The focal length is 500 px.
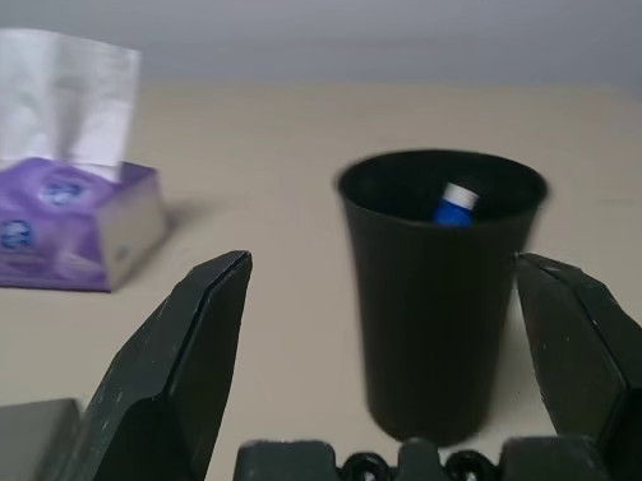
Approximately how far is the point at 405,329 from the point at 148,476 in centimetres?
12.8

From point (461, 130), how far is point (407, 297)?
0.552m

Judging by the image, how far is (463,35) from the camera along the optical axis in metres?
1.264

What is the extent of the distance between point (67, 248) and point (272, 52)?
1.130m

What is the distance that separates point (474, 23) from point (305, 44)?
0.433 meters

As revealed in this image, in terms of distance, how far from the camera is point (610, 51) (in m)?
1.251

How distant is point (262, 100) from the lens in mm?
918

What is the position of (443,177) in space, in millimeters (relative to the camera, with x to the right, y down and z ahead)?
(56, -29, 232)

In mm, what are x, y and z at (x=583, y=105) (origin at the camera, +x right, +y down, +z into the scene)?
(417, -215, 788)

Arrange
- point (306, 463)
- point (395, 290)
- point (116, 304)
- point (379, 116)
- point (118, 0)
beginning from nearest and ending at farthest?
point (306, 463) < point (395, 290) < point (116, 304) < point (379, 116) < point (118, 0)

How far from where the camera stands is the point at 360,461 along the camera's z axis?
0.065 metres

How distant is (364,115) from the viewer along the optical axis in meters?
0.781

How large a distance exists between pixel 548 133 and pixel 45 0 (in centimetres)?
135.7

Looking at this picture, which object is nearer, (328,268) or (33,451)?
(33,451)

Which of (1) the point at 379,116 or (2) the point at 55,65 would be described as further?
(1) the point at 379,116

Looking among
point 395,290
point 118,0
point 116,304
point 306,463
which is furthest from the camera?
point 118,0

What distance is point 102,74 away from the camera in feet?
1.204

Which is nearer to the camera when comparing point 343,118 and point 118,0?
point 343,118

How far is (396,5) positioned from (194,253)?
108.1 cm

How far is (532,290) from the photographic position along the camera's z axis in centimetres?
11.4

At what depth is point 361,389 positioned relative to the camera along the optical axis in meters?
0.260

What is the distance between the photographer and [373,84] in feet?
3.274

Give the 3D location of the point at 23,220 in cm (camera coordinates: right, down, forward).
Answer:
(-19.8, -1.4, 33.8)
